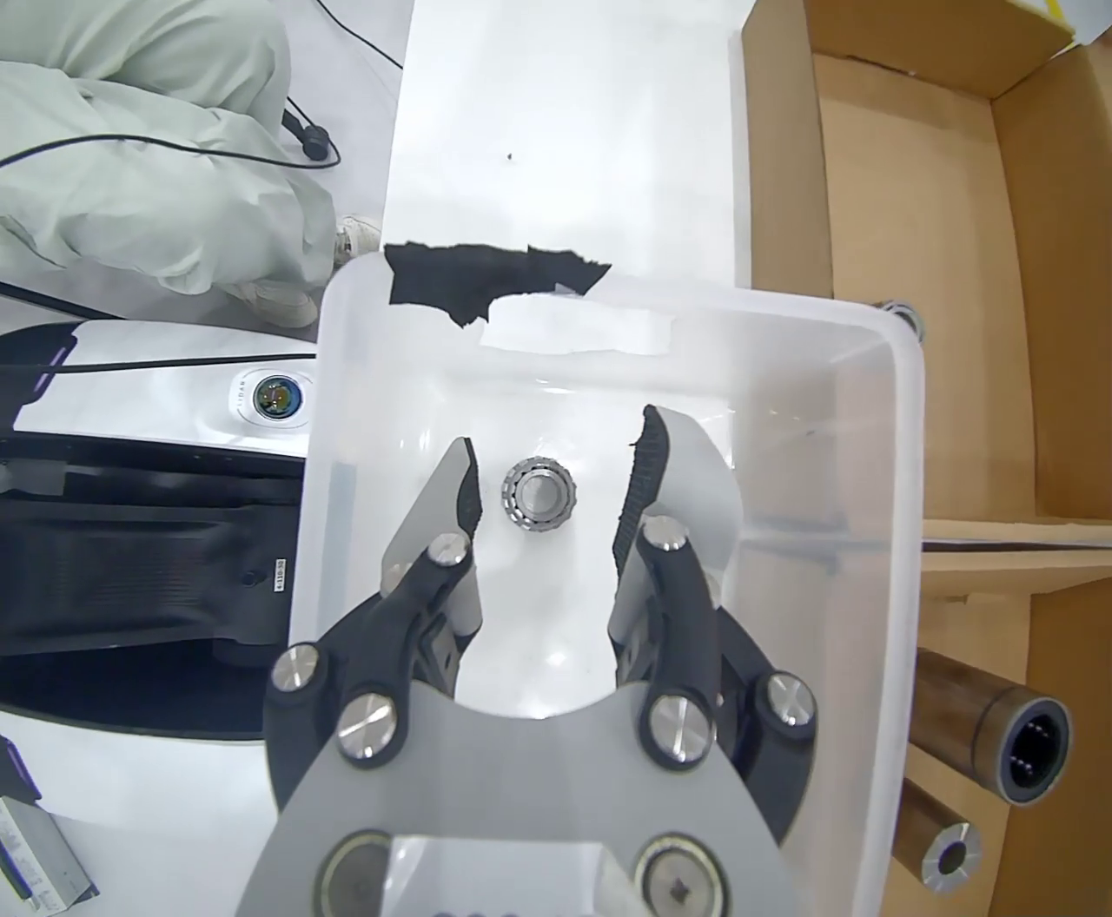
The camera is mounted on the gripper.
Prompt: Any idea how wide the small silver bearing is?
Options: 0.067 meters | 0.036 meters | 0.019 meters
Response: 0.036 meters

Prompt: Which one is closer up, the small silver bearing or the white bin?
Options: the white bin | the small silver bearing
Response: the white bin

